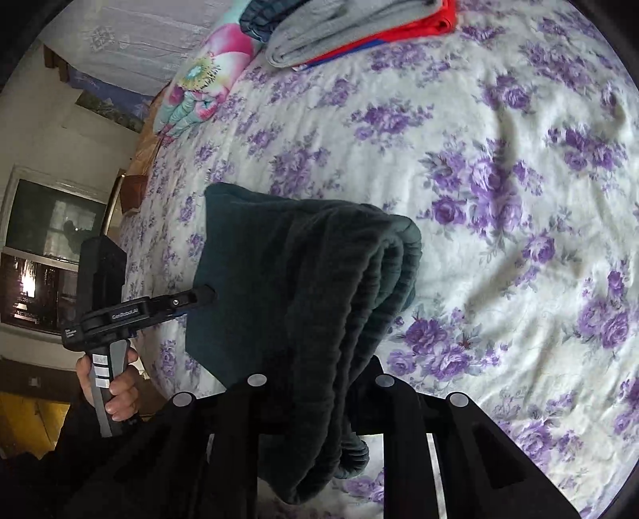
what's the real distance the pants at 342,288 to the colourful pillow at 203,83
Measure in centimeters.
45.7 centimeters

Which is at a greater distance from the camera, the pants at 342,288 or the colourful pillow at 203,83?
the colourful pillow

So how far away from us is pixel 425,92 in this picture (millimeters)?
133 millimeters

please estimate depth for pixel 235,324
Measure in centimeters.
20.3 centimeters

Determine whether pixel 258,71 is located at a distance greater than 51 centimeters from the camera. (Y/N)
N

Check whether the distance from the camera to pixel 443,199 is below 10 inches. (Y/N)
Y

